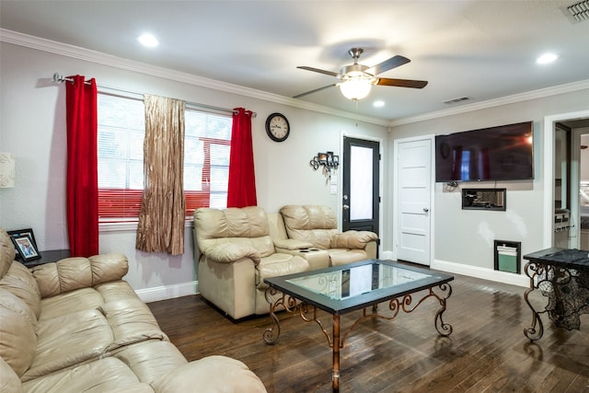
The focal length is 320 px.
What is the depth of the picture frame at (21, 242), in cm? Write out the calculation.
Endpoints: (19, 229), (29, 261)
Actual size ≈ 28.7 cm
Size in pixels = √((29 - 19)² + (261 - 229)²) = 34 px
Distance from the camera = focal length × actual size / size in pixels = 320 × 28.7 / 34 = 270.1 cm
